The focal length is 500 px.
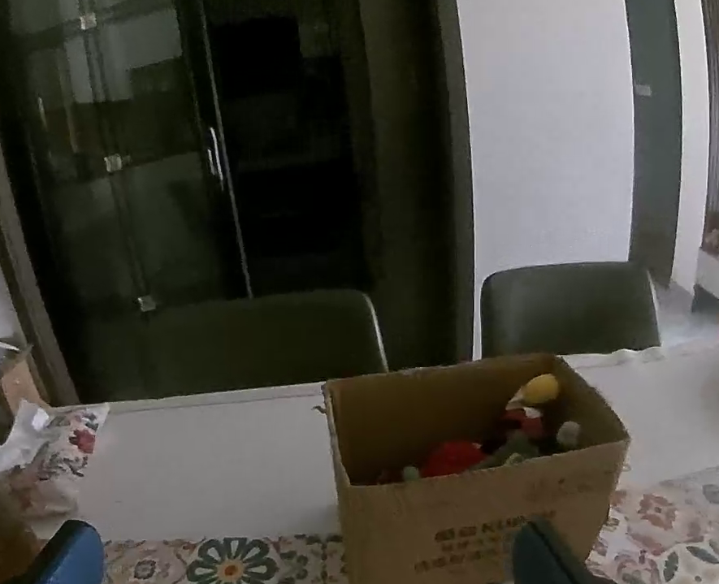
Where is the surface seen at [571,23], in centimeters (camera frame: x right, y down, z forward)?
(67.4, -87.1, 131.3)

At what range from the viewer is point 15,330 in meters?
1.51

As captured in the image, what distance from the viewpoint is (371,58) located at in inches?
60.67

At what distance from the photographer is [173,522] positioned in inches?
18.97

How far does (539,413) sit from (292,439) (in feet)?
1.03

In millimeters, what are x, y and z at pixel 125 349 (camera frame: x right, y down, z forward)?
(-879, 196, 1731)

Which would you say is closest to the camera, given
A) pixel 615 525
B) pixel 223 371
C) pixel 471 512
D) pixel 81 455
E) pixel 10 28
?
pixel 471 512

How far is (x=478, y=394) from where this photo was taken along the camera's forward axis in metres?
0.47

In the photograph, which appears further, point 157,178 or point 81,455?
point 157,178

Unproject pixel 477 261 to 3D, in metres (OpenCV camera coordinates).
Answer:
(0.377, -0.106, 1.577)

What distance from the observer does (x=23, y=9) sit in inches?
48.01

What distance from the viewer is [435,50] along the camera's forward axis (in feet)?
4.67

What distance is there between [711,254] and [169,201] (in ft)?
8.88

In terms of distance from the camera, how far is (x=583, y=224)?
1568 millimetres

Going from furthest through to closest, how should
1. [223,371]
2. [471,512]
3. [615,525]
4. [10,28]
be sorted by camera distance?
[10,28]
[223,371]
[615,525]
[471,512]

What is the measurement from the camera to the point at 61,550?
0.08m

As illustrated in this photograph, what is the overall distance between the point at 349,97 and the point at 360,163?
0.23 meters

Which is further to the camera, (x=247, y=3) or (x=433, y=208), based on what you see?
(x=433, y=208)

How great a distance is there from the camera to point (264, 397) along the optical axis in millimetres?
712

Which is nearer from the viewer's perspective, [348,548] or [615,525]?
[348,548]

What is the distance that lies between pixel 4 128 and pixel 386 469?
1702 millimetres

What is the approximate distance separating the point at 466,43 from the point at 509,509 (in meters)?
1.35

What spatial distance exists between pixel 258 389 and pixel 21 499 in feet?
1.26
